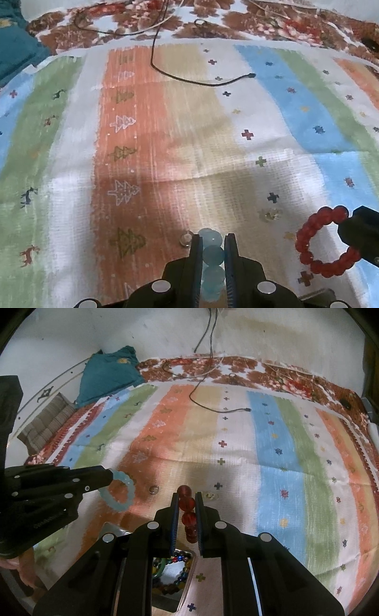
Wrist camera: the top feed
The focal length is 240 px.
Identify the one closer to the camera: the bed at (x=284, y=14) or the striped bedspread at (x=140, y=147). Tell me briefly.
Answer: The striped bedspread is nearer.
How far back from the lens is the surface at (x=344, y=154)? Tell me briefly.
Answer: Depth: 342mm.
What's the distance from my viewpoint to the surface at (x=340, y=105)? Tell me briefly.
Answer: Approximately 450mm.
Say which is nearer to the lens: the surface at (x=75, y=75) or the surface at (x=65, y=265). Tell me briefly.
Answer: Looks like the surface at (x=65, y=265).
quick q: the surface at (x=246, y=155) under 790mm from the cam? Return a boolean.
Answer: true
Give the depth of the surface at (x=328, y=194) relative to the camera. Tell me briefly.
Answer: Depth: 292mm.
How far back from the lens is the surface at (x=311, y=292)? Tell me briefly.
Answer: The surface at (x=311, y=292) sits about 209mm away.
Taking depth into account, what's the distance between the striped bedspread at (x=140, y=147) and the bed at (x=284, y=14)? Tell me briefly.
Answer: 773mm or so.
